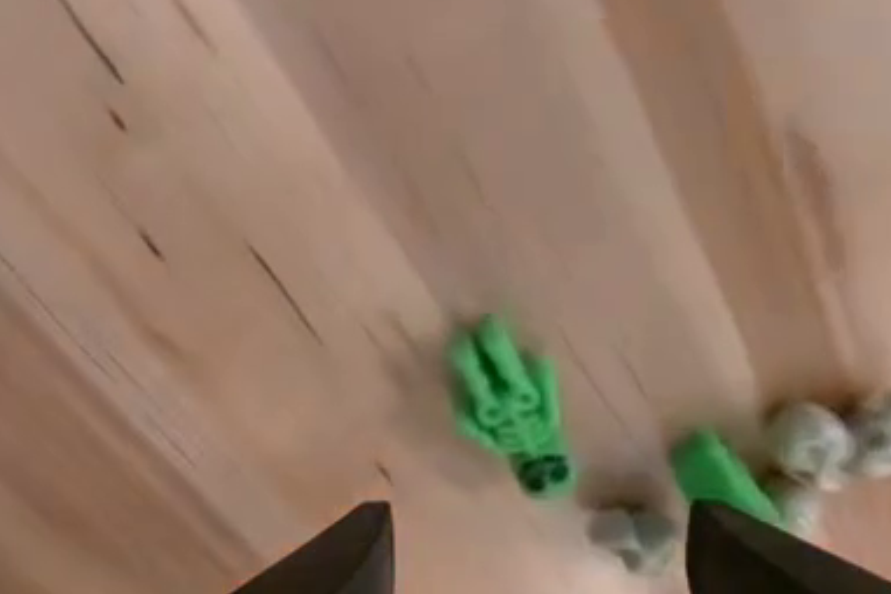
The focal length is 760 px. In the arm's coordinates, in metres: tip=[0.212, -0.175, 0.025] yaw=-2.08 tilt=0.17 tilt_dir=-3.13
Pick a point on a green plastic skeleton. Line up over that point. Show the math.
Green plastic skeleton: pixel (503, 380)
Spot straight below the gripper: (527, 429)
Error right in the image ≈ -0.003 m
Error up in the image ≈ 0.007 m
Image right, in the arm's axes = (cos(yaw), sin(yaw)) = (cos(-2.08), sin(-2.08)) = (-0.487, -0.873)
Image up, in the arm's axes = (-sin(yaw), cos(yaw)) = (0.873, -0.487)
Move = error right × image right + error up × image up = -0.003 × (-0.487, -0.873) + 0.007 × (0.873, -0.487) = (0.008, -0.001) m
New position = tip + move = (0.212, -0.175) + (0.008, -0.001) = (0.220, -0.176) m
Distance to move = √(0.008² + (-0.001)²) = 0.008 m
Lined up before the move (within 0.02 m)? 0.008 < 0.02, so yes
